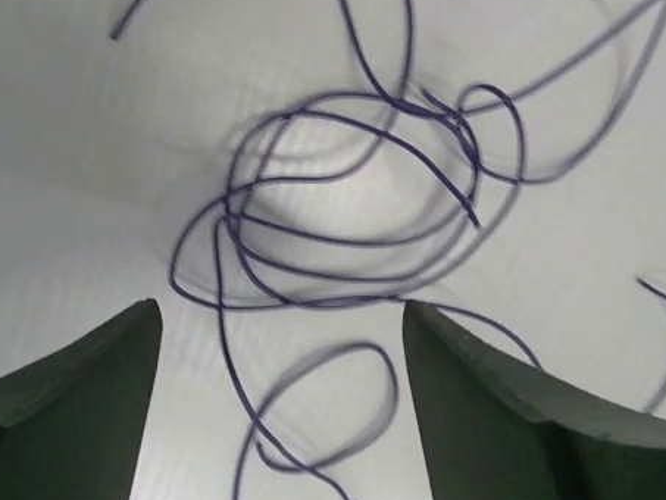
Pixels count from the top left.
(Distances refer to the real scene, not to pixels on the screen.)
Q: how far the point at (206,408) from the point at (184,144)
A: Approximately 9.2 centimeters.
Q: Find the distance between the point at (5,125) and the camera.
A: 14.9 centimeters.
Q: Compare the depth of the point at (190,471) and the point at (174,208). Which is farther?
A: It would be the point at (190,471).
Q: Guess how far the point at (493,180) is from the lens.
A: About 21.3 centimeters.
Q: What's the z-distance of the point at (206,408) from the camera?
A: It's 19.8 centimeters away.
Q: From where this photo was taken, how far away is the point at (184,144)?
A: The camera is 16.9 centimeters from the point at (184,144).
